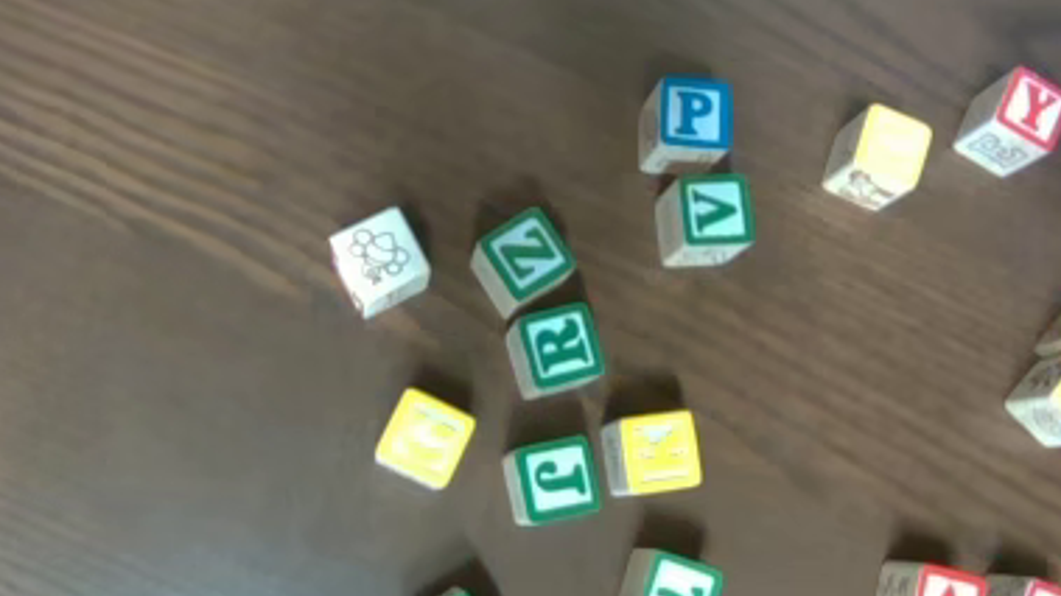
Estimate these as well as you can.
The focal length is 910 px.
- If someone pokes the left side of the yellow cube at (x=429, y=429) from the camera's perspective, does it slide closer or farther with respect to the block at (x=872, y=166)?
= closer
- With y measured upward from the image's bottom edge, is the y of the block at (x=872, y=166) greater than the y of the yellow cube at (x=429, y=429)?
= yes
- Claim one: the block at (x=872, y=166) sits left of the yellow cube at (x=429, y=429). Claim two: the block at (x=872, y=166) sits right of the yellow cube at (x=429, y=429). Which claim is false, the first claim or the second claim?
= the first claim
